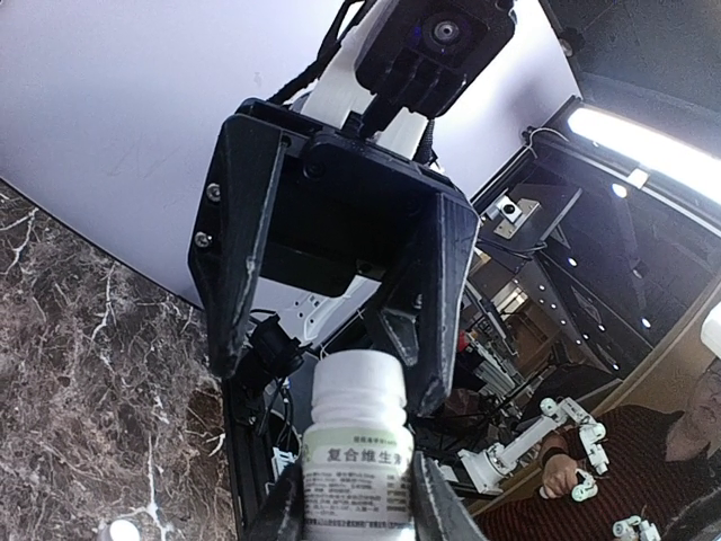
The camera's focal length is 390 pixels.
which of the white bottle at (358, 452) and pixel (148, 55) does the camera see from farther away
[A] pixel (148, 55) [B] the white bottle at (358, 452)
A

Of pixel (611, 334) and pixel (410, 449), which sits deeper in the scene?
[A] pixel (410, 449) [B] pixel (611, 334)
B

If you measured straight from pixel (631, 139) to the white bottle at (358, 452) with a ruler, what would you get?
[A] 341 mm [B] 490 mm [C] 705 mm [D] 1013 mm
C

Tell me the distance between the camera and pixel (461, 197).
[A] 151 mm [B] 85 mm
A

Give me the range from the camera to pixel (631, 139).
[A] 519 mm [B] 358 mm
A

